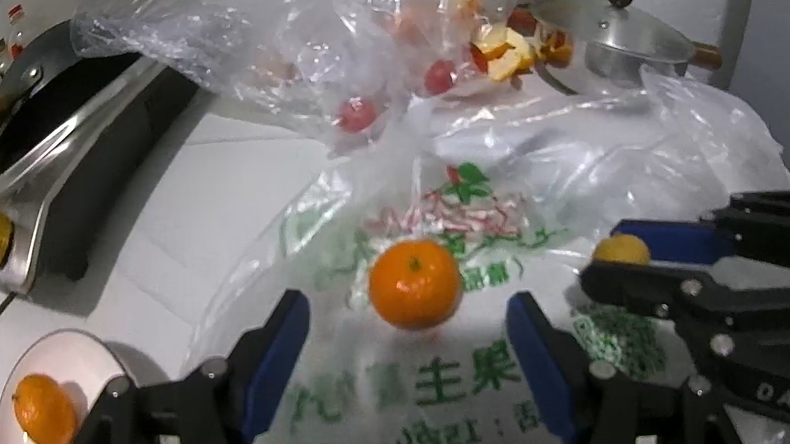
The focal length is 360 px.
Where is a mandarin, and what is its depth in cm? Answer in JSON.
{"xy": [414, 283], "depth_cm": 14.1}
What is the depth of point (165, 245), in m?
0.210
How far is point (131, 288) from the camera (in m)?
0.185
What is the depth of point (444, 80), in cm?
26.2
